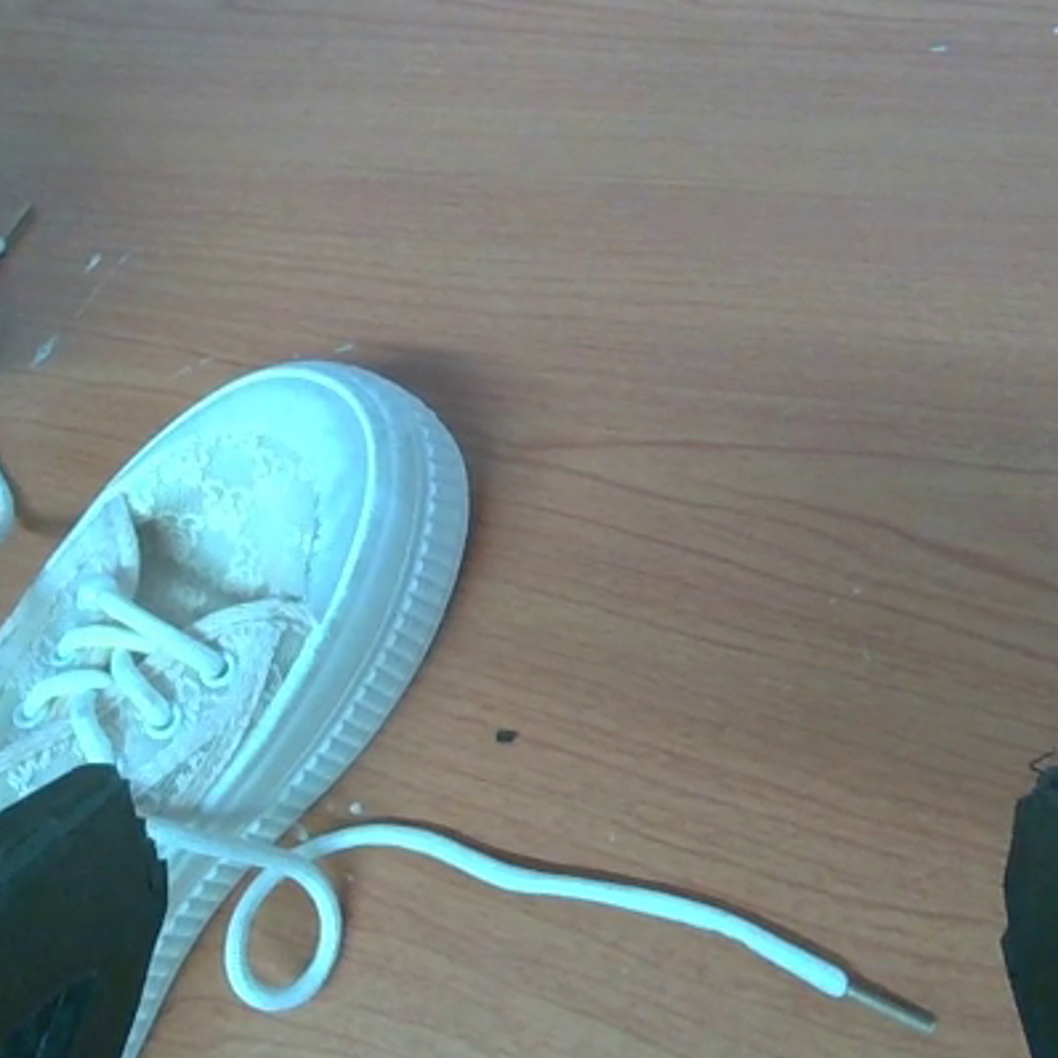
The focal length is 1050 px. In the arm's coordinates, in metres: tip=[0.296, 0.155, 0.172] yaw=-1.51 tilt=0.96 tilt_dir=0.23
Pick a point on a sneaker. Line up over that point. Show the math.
Sneaker: pixel (232, 615)
Where the gripper would land: (750, 934)
Gap right in the picture ≈ -0.112 m
Gap up in the picture ≈ 0.067 m
Picture right, in the arm's axes = (cos(yaw), sin(yaw)) = (cos(-1.51), sin(-1.51)) = (0.061, -0.998)
Picture up, in the arm's axes = (-sin(yaw), cos(yaw)) = (0.998, 0.061)
Move = gap right · picture right + gap up · picture up = -0.112 · (0.061, -0.998) + 0.067 · (0.998, 0.061) = (0.060, 0.116) m
New position = tip + move = (0.296, 0.155) + (0.060, 0.116) = (0.356, 0.271) m
Distance to move = √(0.060² + 0.116²) = 0.131 m
Already lined up (within 0.02 m)? 0.131 ≥ 0.02, so no
